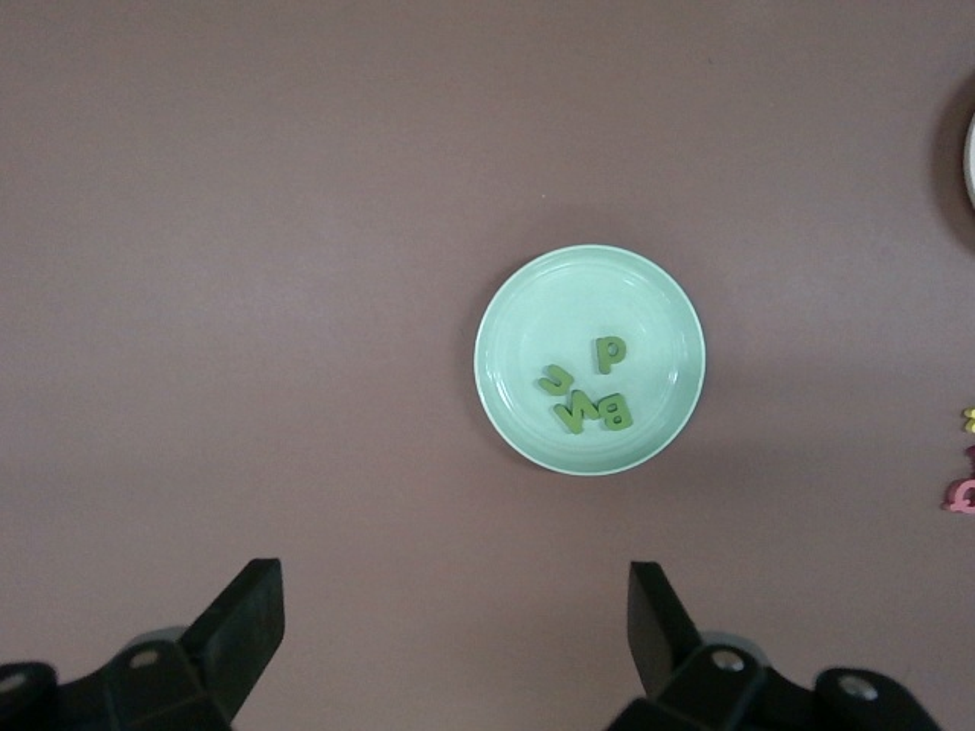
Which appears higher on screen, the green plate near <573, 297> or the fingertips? The green plate near <573, 297>
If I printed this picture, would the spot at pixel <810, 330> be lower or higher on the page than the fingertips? Higher
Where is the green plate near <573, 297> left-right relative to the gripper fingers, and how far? Right by 8.2cm
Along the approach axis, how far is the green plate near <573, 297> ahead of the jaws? Around 37.3cm
